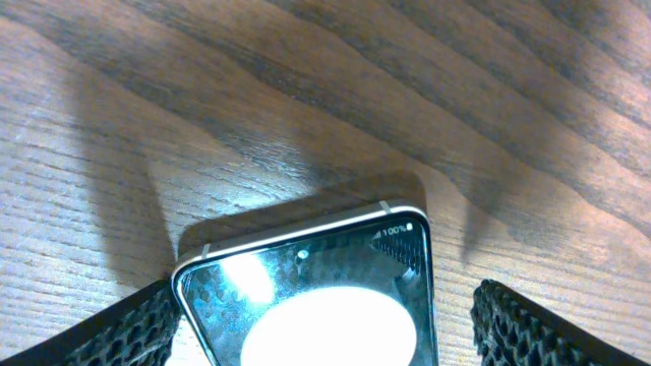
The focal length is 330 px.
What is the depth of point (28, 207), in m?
0.08
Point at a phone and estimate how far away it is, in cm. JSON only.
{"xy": [308, 293], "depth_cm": 9.4}
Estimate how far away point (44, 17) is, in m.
0.07
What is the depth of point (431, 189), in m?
0.10
